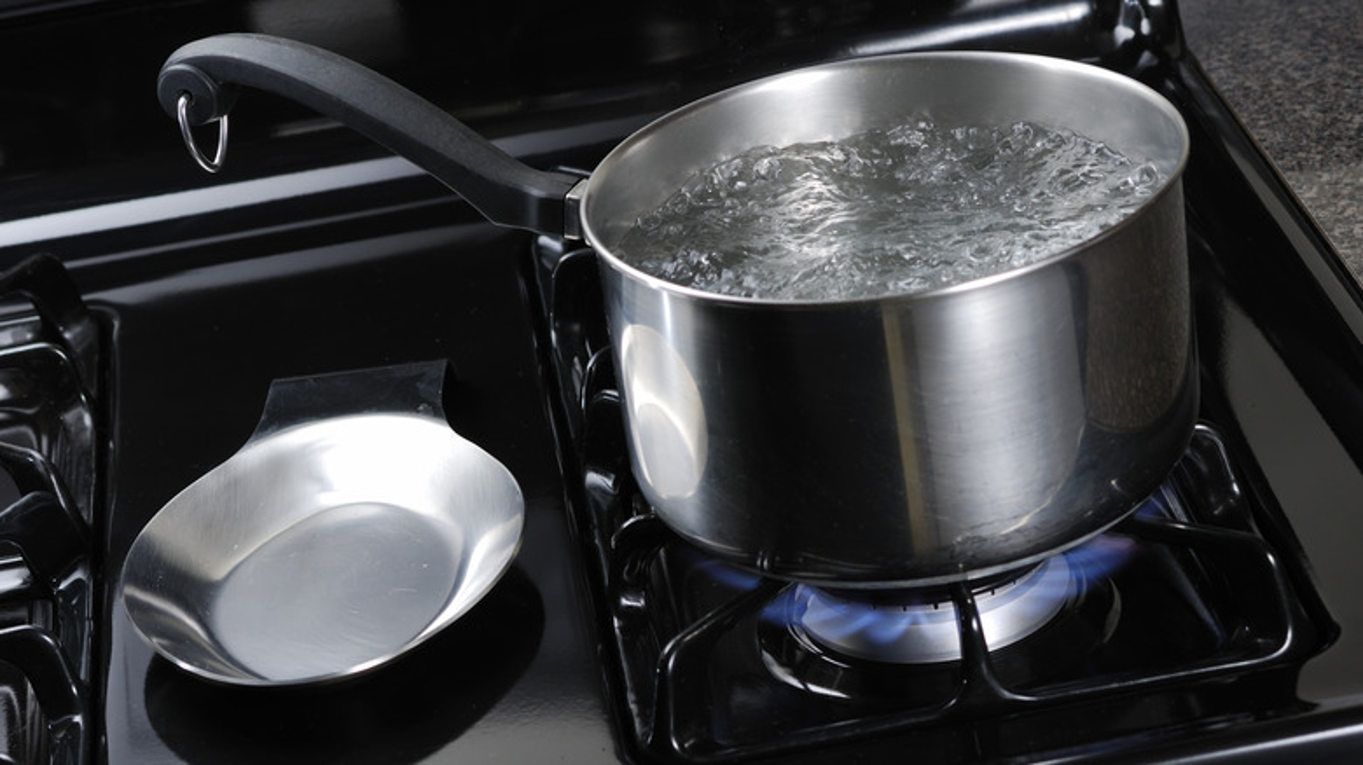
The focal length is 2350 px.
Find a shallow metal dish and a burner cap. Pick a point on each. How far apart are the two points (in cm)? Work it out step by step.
Shallow metal dish: pixel (322, 549), depth ≈ 80.5 cm
Burner cap: pixel (930, 615), depth ≈ 73.2 cm
Gap across the image ≈ 20.1 cm
Depth gap = 80.5 - 73.2 = 7.3 cm
Straight-line distance = sqrt(gap across the image^2 + depth gap^2) = sqrt(20.1^2 + 7.3^2) = 21.4 cm
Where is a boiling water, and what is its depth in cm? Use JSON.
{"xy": [886, 210], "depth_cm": 75.3}
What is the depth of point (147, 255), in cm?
97.0
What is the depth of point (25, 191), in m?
0.972
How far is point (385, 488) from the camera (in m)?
0.826
